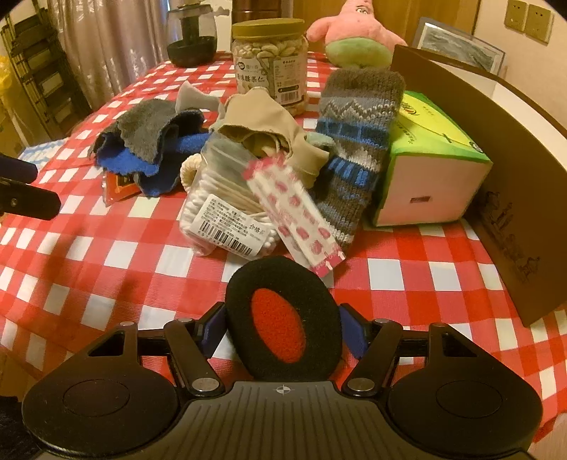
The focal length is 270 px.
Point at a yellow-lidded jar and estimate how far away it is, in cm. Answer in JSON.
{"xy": [268, 48], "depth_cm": 24.6}
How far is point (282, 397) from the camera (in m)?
0.053
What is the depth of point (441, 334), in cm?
7.6
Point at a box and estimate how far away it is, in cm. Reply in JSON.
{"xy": [436, 171], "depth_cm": 16.4}
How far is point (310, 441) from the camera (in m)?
0.040
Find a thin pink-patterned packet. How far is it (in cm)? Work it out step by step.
Position in the image: (304, 230)
Edges: (259, 160), (329, 272)
Size in the image = sqrt((329 - 259)^2 + (272 - 160)^2) = 132 px
Physical size ≈ 9.0 cm
Depth = focal length * physical size / size in the image = 270 * 9.0 / 132 = 18.4 cm
